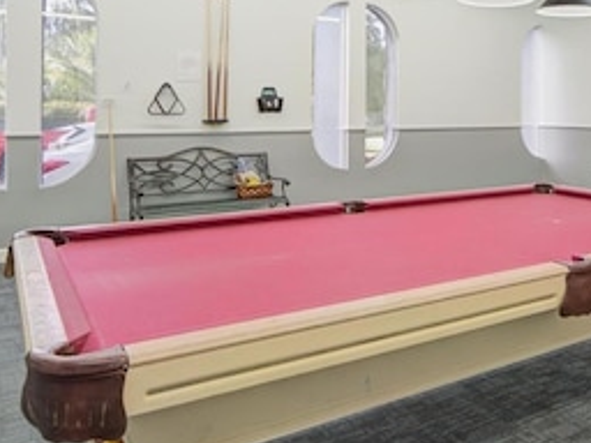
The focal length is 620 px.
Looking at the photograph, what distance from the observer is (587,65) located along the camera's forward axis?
22.1 ft

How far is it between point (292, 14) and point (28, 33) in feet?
7.25

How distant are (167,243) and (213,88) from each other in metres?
3.48

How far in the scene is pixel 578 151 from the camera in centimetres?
702

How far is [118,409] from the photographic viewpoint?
133 centimetres

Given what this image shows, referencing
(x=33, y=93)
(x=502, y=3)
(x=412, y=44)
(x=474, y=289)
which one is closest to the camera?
(x=474, y=289)

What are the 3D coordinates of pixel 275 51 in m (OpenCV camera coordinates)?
(-0.17, -1.66, 5.95)

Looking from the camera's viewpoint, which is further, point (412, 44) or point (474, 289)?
point (412, 44)

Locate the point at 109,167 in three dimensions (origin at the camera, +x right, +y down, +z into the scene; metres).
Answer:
(-1.49, -0.50, 5.56)

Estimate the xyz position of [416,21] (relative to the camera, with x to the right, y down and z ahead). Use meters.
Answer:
(1.35, -2.24, 6.56)

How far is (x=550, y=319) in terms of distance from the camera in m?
2.02

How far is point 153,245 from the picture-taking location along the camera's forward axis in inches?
99.7

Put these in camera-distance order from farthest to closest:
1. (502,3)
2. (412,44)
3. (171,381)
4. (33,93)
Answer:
(412,44) > (33,93) > (502,3) > (171,381)

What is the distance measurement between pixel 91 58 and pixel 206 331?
15.2ft

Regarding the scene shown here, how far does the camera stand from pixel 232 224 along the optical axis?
2.81 metres

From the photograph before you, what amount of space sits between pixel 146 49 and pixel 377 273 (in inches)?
167

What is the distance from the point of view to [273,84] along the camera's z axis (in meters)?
5.99

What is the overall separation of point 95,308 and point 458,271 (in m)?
1.01

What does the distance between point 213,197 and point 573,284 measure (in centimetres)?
425

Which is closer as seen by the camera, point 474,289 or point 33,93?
point 474,289

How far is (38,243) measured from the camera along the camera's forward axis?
2.44 metres

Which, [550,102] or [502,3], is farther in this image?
[550,102]

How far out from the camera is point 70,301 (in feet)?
5.95
